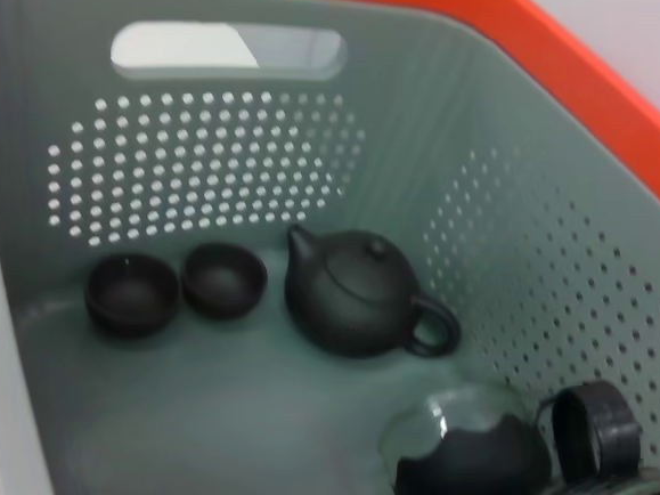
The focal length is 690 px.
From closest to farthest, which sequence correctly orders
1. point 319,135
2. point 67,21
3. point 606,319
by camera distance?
point 67,21
point 606,319
point 319,135

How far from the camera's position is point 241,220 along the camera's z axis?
398 millimetres

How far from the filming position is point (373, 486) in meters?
0.35

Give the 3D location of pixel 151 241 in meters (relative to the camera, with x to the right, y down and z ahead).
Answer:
(-0.098, -0.003, 0.380)

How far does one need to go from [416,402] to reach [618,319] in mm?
125

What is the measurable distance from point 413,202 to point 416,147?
1.44 inches

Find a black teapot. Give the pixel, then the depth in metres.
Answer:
[359,291], 0.378 metres

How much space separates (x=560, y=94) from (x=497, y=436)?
0.16m

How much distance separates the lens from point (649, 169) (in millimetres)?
296

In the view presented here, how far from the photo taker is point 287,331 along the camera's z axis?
40.1 cm

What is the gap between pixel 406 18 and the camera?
34.4 centimetres

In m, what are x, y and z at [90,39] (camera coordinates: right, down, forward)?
(-0.095, -0.082, 0.278)

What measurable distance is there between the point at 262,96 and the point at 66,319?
0.508 ft

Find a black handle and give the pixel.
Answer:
(593, 423)

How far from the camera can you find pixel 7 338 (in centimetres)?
17.5

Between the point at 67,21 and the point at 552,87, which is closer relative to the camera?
the point at 67,21

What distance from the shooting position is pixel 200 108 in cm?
33.1

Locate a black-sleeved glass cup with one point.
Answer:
[472, 462]

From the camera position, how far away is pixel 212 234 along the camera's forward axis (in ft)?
1.30
